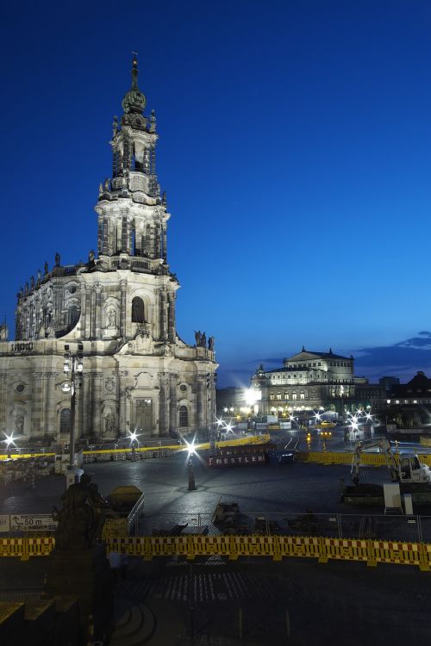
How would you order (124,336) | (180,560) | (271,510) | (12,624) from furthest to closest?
1. (124,336)
2. (271,510)
3. (180,560)
4. (12,624)

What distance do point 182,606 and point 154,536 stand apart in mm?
4988

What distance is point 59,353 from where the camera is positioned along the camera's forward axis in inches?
2093

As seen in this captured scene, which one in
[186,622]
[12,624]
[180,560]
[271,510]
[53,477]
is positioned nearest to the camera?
[12,624]

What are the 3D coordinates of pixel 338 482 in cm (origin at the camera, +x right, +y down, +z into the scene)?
(730, 950, 3038)

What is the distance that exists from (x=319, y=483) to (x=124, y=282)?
1309 inches

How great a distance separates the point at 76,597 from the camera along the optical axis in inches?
412

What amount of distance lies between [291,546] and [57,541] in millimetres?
8059

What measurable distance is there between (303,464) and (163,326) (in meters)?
24.5

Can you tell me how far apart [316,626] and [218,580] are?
3.67m

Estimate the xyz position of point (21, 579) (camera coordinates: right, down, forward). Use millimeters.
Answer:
(-5536, 7336, 14617)

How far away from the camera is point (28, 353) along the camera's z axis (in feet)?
174

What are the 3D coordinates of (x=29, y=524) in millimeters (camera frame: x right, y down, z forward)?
(-6555, 7133, 18031)

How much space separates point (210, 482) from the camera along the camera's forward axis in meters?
30.8

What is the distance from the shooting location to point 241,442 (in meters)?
53.7

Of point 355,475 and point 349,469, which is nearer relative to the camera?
point 355,475

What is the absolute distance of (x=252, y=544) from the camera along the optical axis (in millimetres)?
16406

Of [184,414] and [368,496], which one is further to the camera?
[184,414]

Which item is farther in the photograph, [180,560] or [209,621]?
[180,560]

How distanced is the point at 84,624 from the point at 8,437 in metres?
42.2

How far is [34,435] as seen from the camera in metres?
50.7

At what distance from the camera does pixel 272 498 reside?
25438 millimetres

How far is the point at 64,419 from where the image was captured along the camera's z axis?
52688 mm
